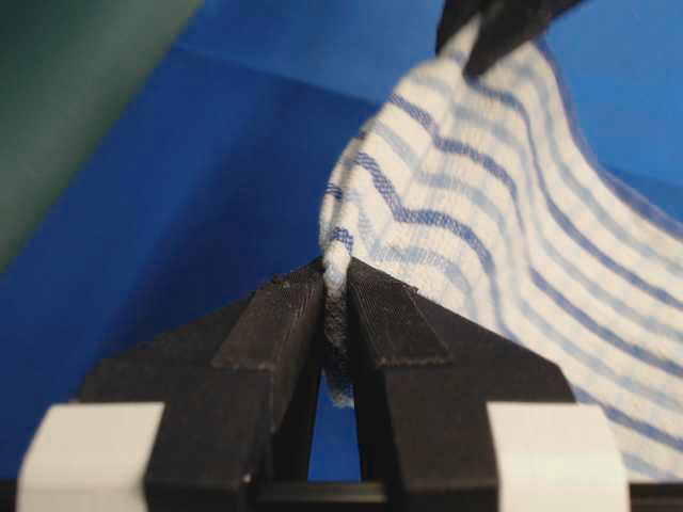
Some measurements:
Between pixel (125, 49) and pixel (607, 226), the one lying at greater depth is pixel (125, 49).
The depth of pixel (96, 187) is 32.9 cm.
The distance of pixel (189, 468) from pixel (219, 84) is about 30.5 cm.
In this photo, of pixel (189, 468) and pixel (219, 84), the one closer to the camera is pixel (189, 468).
